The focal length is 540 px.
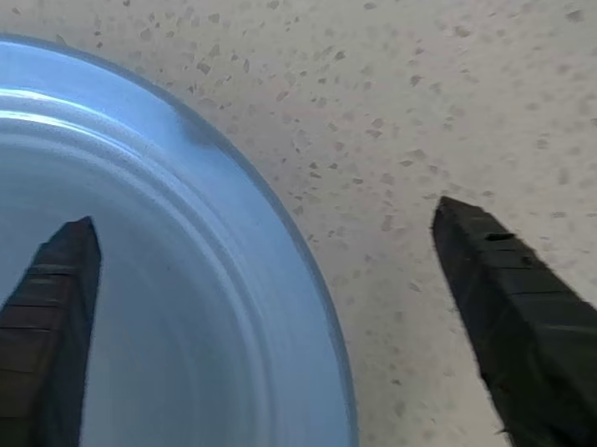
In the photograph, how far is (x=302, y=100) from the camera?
16.1 centimetres

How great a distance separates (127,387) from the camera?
14.0cm

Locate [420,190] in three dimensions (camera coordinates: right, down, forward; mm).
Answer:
(33, -9, 159)

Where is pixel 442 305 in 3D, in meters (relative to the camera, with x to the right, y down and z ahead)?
(0.038, 0.023, 0.153)

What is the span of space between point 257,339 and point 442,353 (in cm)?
5.1

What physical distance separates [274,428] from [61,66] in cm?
10.9

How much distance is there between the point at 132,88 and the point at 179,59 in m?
0.03

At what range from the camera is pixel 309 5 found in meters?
0.17

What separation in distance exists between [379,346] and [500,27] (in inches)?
3.84

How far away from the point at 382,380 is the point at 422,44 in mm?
97

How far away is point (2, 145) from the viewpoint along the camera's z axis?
0.471ft

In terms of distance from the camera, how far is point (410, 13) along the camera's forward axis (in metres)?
0.17

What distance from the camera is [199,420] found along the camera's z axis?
0.458 feet

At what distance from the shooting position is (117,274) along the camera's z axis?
14.4cm

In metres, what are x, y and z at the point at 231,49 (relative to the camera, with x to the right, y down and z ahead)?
(-0.021, -0.051, 0.162)

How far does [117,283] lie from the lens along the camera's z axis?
14.3 centimetres

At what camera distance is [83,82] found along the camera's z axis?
0.14 m
